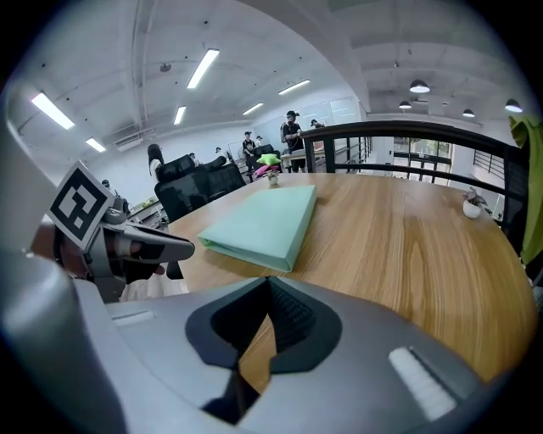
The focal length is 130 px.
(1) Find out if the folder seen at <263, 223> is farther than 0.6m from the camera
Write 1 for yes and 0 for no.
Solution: 0
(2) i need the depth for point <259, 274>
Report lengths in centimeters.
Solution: 21.3
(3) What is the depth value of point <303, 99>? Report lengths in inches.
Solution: 157.4
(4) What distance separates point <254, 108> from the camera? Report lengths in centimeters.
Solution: 457.2
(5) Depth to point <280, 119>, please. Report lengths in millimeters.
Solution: 5062
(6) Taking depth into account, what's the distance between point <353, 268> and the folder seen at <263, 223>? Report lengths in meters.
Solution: 0.202
